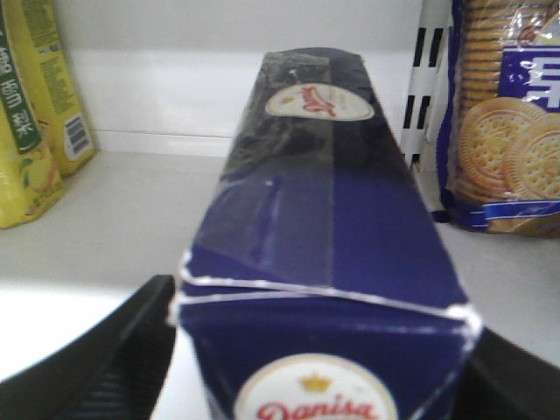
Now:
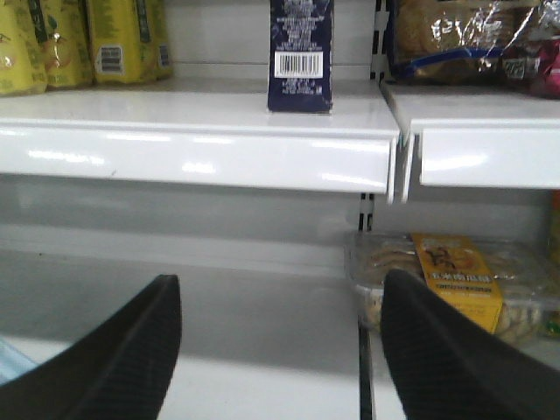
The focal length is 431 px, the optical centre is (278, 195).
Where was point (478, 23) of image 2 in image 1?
out of view
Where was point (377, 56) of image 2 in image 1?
[409, 132]
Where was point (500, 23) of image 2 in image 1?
out of view
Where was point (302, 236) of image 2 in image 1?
hidden
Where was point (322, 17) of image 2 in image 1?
out of view
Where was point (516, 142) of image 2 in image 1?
out of view
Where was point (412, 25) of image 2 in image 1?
[491, 146]
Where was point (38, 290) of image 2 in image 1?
out of view
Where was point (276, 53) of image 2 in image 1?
out of view
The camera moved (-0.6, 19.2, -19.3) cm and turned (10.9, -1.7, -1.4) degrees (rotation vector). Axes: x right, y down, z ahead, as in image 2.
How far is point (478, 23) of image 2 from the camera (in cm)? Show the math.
In image 1: out of view, so can't triangulate
Depth ≈ 41.4 cm
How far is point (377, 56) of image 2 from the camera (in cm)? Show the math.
In image 1: (409, 132)
Lens distortion: small
Without the rotation = (409, 132) rotated by (-10.9, 1.7, 1.4) degrees = (422, 218)
Parallax in y = 218 - 56 = 162 px
Pixels from centre = 218 - 195 = 23 px
Depth = (focal length · move down - pixels from centre · move ahead) / parallax = (431 · 19.2 - 23 · (-19.3)) / 162 = (8275.2 - (-443.9)) / 162 = 8719.1 / 162 = 53.8 cm
